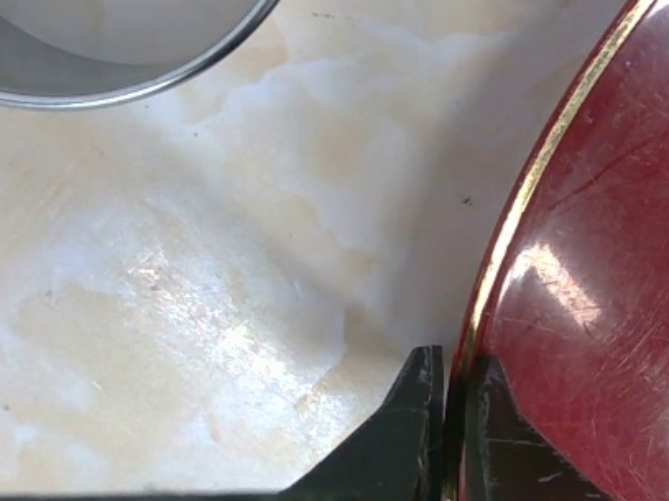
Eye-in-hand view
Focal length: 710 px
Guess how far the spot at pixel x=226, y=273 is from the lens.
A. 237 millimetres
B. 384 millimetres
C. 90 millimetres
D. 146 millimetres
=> D
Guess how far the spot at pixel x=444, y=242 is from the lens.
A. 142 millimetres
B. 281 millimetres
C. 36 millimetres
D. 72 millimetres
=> A
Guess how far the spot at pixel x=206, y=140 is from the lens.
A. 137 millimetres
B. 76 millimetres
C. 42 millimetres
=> A
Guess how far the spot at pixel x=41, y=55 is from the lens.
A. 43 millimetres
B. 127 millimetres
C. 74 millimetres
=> B
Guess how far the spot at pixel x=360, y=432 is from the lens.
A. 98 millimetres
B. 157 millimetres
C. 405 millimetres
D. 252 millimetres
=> A
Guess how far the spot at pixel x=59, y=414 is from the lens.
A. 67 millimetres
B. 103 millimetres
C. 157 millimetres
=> C
